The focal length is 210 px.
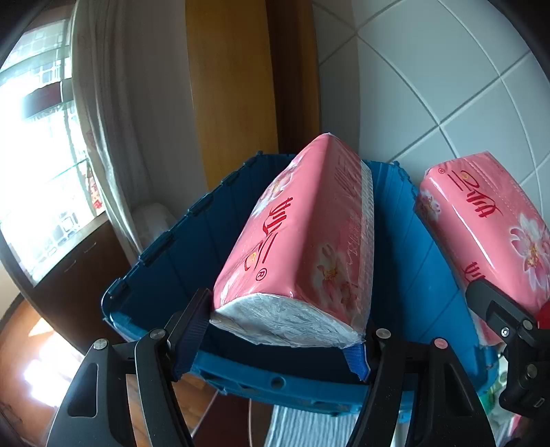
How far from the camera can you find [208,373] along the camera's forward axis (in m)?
0.136

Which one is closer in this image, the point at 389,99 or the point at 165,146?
the point at 389,99

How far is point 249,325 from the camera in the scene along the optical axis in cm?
9.1

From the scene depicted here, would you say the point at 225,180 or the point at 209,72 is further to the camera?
the point at 209,72

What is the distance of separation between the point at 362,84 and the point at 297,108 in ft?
0.804

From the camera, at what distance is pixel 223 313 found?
9.1 centimetres

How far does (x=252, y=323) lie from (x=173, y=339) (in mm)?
35

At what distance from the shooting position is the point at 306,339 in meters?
0.084

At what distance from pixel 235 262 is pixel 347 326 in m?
0.060

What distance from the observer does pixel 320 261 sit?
0.239 feet

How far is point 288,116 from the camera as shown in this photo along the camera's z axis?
0.577 metres

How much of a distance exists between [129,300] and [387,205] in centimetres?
57.3

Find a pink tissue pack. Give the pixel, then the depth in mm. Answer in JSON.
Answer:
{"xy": [303, 241], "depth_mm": 74}

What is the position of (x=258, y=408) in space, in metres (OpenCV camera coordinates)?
(-0.024, 0.331, 0.307)

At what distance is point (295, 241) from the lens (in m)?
0.075

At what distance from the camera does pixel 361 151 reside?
64.9 centimetres

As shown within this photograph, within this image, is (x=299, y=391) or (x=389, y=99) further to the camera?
(x=389, y=99)

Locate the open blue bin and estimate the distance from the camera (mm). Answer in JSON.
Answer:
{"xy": [179, 248], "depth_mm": 280}

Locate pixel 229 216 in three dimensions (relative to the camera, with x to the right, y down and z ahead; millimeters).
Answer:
(-82, -38, 411)
